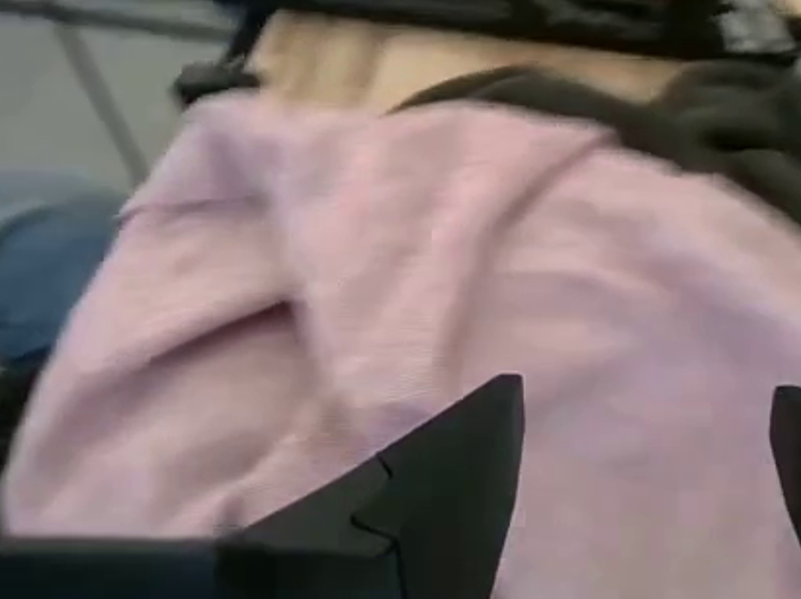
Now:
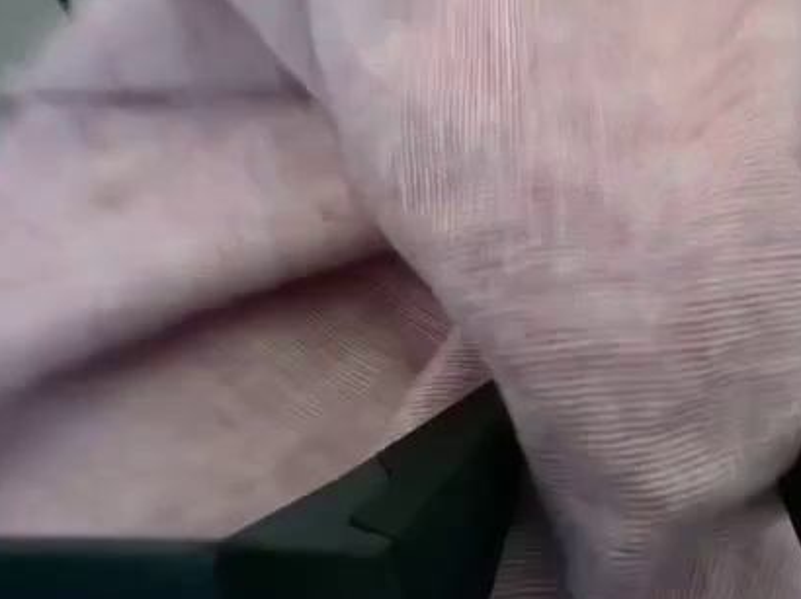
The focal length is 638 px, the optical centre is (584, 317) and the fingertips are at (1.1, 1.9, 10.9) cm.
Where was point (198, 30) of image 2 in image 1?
[221, 171]
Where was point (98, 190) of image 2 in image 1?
[177, 264]
